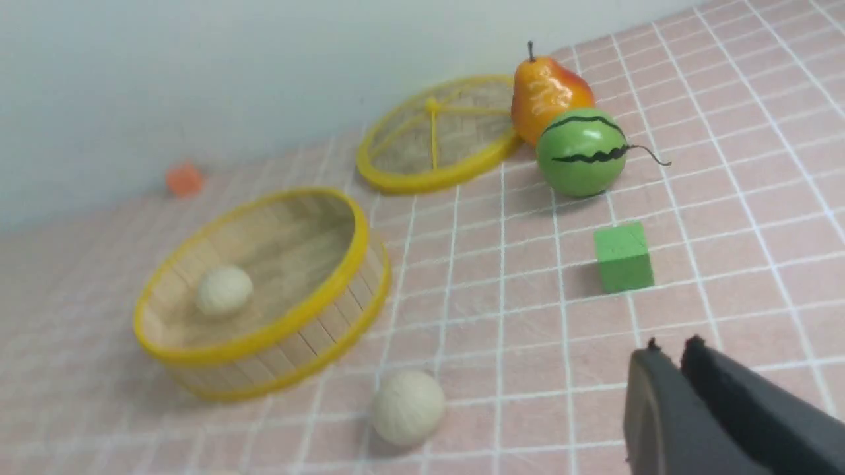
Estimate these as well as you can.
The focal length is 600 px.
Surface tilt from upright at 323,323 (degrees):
3°
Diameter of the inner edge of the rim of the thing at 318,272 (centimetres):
20.5cm
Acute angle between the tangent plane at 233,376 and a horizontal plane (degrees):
89°
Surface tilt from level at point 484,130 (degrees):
12°
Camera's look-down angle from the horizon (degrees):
37°
